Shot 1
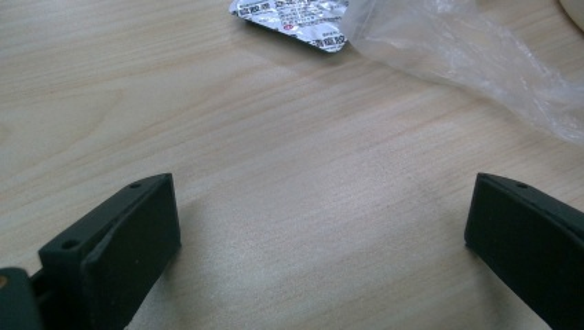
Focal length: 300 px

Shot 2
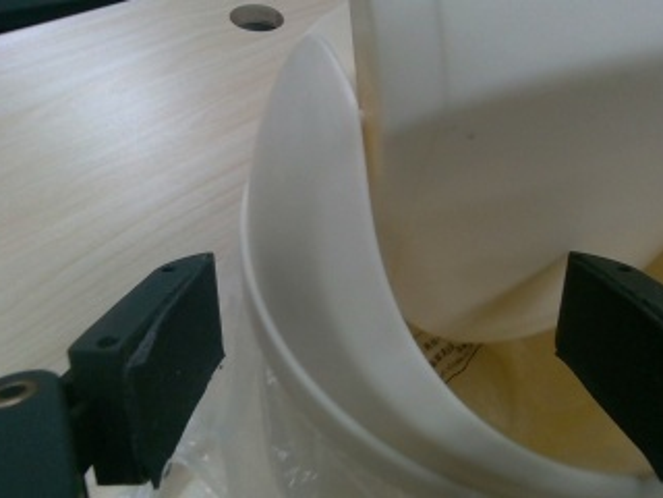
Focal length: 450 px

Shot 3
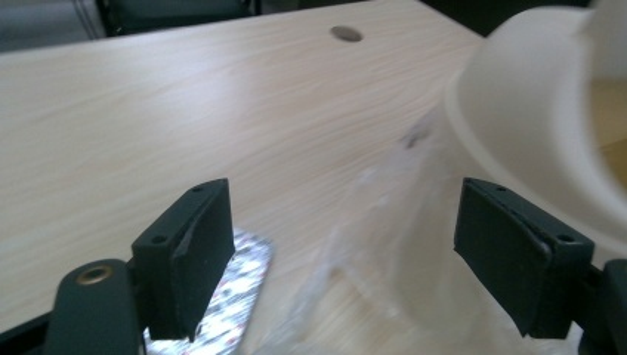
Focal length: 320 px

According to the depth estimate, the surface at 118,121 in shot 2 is 31.4 cm from the camera.
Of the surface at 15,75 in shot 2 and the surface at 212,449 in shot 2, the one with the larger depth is the surface at 15,75 in shot 2.
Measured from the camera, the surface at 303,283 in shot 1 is 9.1 cm away.
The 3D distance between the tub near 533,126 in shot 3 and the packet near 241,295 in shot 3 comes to 17.6 cm.
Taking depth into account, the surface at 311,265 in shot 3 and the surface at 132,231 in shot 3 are 12.6 cm apart.
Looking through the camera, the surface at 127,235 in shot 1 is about 6.2 cm away.
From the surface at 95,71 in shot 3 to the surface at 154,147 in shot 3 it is 12.8 cm.
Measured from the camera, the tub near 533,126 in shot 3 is 11.4 cm away.
